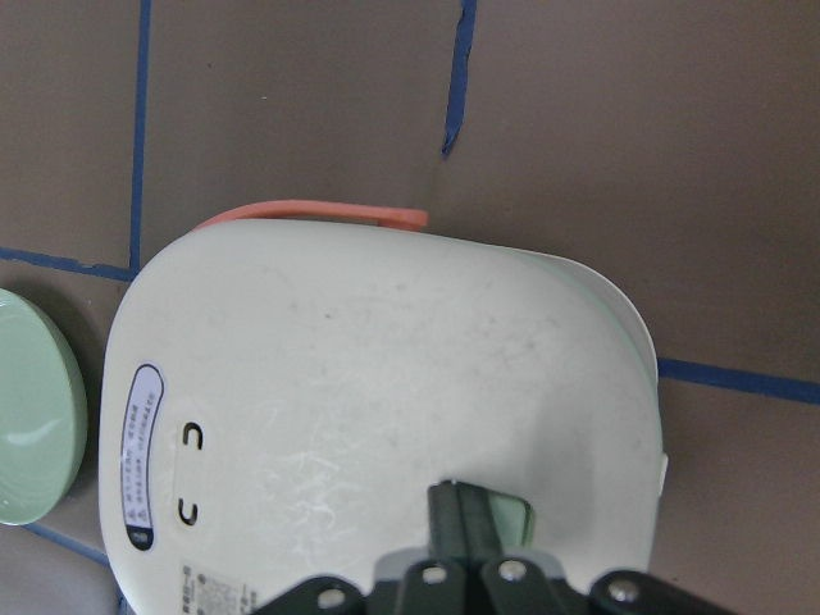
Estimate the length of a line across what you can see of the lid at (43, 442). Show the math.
True size ≈ 16.9 cm
Edges: (43, 314), (43, 515)
Size in the image = 515 - 314 = 201 px
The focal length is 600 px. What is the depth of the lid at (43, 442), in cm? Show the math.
Distance from the camera = focal length * true size / size in the image = 600 * 16.9 / 201 = 50.4 cm
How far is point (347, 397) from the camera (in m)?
0.17
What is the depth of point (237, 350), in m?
0.18
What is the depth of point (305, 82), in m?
0.38
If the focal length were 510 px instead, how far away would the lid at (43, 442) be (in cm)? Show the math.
Distance from the camera = focal length * true size / size in the image = 510 * 16.9 / 201 = 42.9 cm
